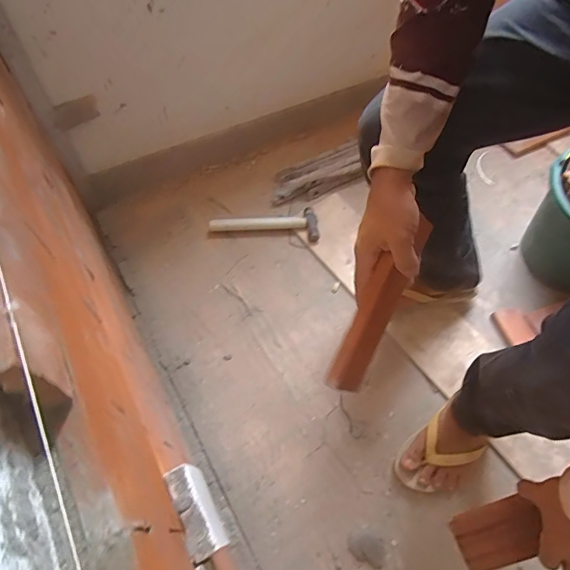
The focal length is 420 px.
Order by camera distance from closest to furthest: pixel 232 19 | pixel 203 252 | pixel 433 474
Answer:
pixel 433 474, pixel 232 19, pixel 203 252

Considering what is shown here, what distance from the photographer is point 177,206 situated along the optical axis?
3.332 ft

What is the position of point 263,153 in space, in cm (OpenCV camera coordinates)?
(-5.9, -35.5, 114.6)

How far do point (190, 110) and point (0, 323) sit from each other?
0.82 m

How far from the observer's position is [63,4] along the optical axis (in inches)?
27.25

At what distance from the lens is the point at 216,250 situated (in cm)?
98.2

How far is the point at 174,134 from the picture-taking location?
3.151 feet

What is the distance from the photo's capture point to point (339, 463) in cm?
75.3

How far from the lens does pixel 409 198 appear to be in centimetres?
46.0

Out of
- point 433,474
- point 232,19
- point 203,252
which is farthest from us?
point 203,252

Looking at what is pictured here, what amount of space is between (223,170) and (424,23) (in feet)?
2.44

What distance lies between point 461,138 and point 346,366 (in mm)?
355

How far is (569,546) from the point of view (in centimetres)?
49.9

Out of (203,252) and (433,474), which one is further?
(203,252)

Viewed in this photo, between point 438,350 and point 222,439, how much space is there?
46.5 cm

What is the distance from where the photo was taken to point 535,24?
1.543ft

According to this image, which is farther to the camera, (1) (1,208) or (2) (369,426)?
(2) (369,426)

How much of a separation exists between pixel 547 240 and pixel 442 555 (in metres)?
0.65

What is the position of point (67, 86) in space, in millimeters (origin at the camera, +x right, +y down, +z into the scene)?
(-402, -368, 782)

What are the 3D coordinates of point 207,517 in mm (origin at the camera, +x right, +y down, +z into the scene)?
(-75, 227, 413)

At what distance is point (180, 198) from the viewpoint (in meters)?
1.03

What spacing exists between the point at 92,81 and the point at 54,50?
8.2cm

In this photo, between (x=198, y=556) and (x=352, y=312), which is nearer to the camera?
(x=198, y=556)
